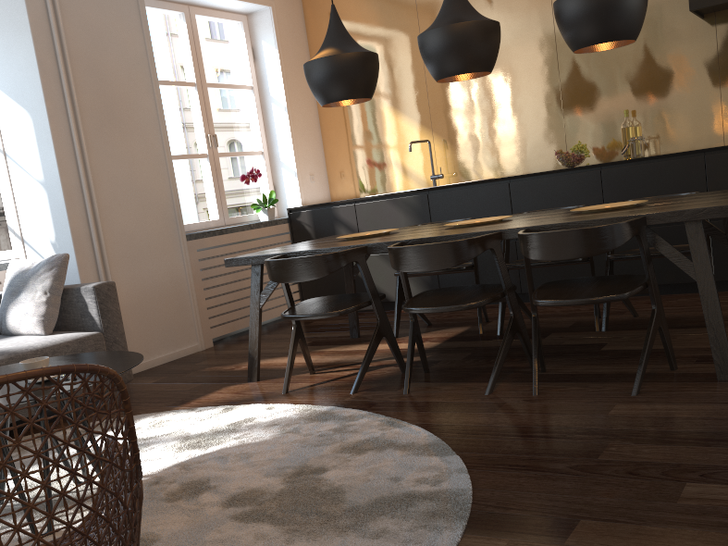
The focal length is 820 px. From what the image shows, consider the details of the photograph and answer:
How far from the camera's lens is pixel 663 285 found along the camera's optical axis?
5298 millimetres

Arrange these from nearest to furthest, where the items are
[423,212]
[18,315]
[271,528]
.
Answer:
1. [271,528]
2. [18,315]
3. [423,212]

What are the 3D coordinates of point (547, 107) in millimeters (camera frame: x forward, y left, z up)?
(6187, -1363, 1224)

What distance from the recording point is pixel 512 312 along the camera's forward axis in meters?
3.62

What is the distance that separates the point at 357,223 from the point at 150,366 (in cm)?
198

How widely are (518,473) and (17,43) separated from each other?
3931mm

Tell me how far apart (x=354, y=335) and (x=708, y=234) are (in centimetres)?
224

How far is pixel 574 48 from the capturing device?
12.4 feet

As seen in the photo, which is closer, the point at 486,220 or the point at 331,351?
the point at 486,220

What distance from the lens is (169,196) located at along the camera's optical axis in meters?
5.59

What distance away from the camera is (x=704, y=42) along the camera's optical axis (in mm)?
5586

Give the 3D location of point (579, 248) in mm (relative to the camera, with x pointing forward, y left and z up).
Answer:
(3133, -821, 92)

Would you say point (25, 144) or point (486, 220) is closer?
point (486, 220)

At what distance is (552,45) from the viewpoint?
20.0 ft

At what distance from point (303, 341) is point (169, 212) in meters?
1.79

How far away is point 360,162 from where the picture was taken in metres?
7.07

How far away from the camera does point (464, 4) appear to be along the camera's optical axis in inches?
160

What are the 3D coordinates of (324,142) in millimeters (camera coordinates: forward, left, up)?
(7223, 347, 1137)

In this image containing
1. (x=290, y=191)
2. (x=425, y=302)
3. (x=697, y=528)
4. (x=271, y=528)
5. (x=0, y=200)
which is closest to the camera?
(x=697, y=528)

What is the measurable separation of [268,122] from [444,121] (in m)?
1.47

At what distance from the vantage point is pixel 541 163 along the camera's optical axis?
6.27m

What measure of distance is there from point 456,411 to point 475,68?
1.71 m

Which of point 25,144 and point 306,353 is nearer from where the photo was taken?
point 306,353
